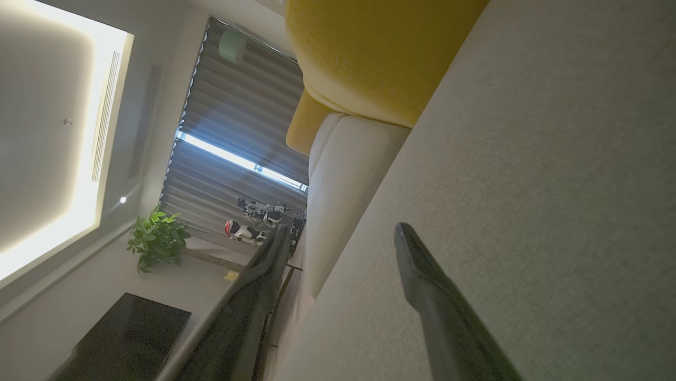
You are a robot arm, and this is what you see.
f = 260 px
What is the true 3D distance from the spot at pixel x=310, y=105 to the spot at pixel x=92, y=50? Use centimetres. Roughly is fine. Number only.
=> 199
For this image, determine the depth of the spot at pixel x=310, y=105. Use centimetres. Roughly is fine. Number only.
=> 275
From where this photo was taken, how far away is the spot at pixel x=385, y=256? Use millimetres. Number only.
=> 320
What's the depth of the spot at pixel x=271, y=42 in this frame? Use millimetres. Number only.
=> 2908
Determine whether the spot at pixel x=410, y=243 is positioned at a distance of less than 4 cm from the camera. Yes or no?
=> No.
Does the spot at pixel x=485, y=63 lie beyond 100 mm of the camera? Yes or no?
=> Yes.
